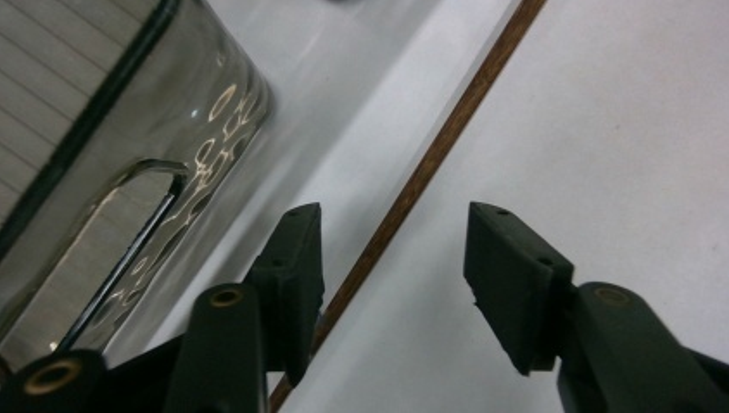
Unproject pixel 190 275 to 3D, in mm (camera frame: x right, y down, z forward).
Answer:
(-62, 25, 134)

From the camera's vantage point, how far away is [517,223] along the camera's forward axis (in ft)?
0.280

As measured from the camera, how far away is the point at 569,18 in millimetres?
130

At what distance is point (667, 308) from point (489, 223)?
0.330 ft

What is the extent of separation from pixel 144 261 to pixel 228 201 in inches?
1.33

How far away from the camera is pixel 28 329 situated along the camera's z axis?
131 millimetres

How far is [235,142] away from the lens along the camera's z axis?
0.383ft

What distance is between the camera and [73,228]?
0.068 m

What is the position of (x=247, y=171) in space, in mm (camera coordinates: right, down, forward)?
(-41, -12, 132)

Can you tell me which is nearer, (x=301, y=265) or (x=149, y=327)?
(x=301, y=265)

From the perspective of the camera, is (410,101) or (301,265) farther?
(410,101)

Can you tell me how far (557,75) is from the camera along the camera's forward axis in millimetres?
131

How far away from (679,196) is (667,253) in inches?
0.82

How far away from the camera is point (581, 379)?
63mm

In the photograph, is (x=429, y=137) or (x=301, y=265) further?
(x=429, y=137)

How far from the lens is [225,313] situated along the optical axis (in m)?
0.064

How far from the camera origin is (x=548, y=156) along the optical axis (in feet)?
0.434

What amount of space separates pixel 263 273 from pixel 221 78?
0.045m

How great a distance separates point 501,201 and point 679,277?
0.233 ft

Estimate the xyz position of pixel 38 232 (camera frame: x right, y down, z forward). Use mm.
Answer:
(-52, 4, 60)
